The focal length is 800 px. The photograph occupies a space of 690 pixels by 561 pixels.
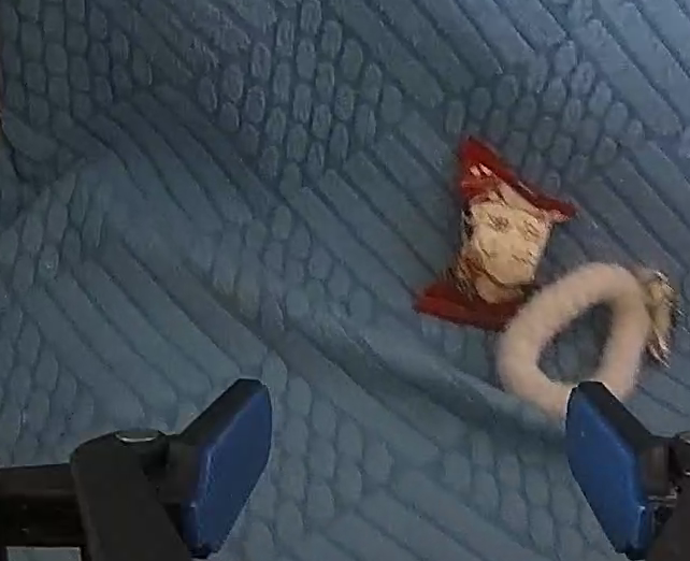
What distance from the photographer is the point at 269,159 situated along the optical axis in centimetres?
29.1

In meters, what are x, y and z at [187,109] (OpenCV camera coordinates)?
(-0.057, -0.061, 0.283)

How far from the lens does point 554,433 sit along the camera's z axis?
256mm

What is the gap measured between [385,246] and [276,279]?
1.65 inches

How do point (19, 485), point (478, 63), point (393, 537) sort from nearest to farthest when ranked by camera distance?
point (19, 485) < point (393, 537) < point (478, 63)

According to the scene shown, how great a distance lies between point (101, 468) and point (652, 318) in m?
0.240

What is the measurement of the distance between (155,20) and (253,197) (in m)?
0.073

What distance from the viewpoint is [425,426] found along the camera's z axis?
10.07 inches

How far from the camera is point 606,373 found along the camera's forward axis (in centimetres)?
27.2

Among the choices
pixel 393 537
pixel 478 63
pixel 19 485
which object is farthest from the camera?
pixel 478 63

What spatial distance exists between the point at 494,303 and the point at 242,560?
12.7cm

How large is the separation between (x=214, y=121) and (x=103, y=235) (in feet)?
0.187

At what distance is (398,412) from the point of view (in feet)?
0.846

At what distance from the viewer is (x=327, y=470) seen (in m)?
0.242

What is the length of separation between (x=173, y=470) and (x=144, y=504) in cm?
1.5

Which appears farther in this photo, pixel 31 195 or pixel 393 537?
pixel 31 195

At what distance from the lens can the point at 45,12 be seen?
253 millimetres

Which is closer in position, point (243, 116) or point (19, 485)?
point (19, 485)

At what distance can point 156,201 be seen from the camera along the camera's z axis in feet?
0.941

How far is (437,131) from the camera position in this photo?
0.957 ft

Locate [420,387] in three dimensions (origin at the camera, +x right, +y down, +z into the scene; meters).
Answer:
(0.024, 0.035, 0.262)

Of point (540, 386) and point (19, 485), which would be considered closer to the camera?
point (19, 485)

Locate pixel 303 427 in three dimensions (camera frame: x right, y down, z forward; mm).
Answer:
(-13, 46, 249)
